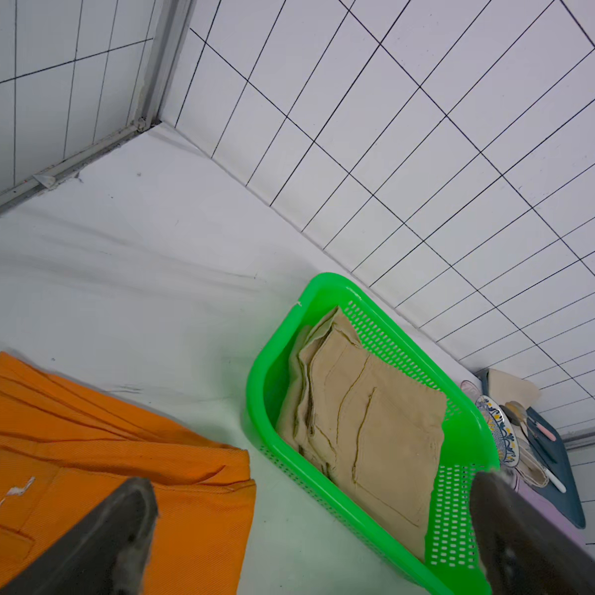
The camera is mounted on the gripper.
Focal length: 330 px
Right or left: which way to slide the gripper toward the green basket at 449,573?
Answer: Hmm, right.
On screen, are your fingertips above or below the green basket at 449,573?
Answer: In the frame, the fingertips are above the green basket at 449,573.
